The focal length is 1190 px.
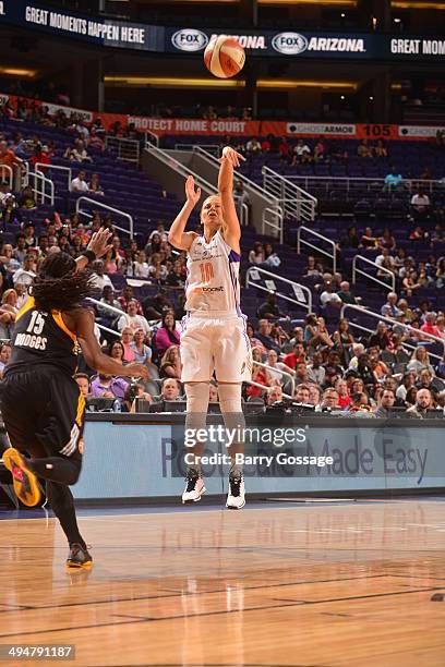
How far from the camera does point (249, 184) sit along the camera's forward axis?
3431 cm

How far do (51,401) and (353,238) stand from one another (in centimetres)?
2590

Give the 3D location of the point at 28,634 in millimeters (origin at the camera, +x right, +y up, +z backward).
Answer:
(-740, -1152, -4559)

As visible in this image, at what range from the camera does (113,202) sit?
1101 inches

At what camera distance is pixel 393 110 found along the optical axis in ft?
152

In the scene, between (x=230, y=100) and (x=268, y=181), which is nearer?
(x=268, y=181)

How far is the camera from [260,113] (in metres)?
45.2

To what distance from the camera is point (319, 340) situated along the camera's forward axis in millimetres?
21344

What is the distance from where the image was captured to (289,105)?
4928cm

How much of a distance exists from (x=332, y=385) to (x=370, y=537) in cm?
931

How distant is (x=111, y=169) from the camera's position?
31156 millimetres

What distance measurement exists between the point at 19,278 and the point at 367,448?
18.4ft

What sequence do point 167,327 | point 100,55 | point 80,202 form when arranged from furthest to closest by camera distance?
1. point 100,55
2. point 80,202
3. point 167,327

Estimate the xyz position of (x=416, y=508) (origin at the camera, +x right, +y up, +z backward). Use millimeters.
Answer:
(2082, -1882, -12828)

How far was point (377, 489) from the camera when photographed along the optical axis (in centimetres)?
1499

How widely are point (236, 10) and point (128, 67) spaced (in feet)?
18.3

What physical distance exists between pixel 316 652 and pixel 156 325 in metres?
14.8

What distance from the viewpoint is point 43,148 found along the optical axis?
29031 mm

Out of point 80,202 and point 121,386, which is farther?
point 80,202

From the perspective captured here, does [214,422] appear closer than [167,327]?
Yes

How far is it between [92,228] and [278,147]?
18.3 metres

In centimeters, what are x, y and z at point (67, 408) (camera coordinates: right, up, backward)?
(-89, -43, -684)

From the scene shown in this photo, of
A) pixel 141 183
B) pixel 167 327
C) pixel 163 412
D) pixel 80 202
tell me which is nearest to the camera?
pixel 163 412
